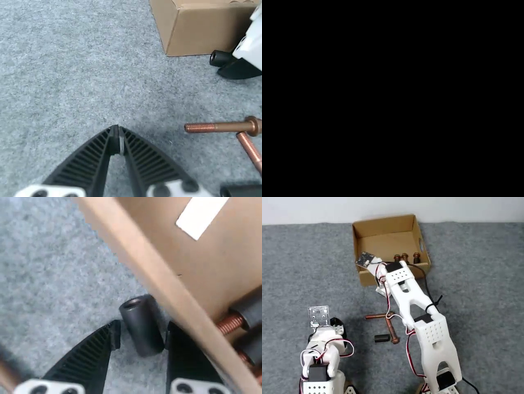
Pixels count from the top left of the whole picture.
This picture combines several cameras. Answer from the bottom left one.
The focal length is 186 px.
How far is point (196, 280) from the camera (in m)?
0.126
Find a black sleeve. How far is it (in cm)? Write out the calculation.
Position in the image: (141, 328)
Edges: (134, 298), (149, 356)
Apparent size = sqrt((149 - 134)^2 + (356 - 298)^2) = 60 px
Physical size ≈ 3.7 cm
Distance = focal length * physical size / apparent size = 186 * 3.7 / 60 = 11.5 cm
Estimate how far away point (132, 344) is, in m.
0.128
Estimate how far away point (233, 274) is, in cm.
12.9
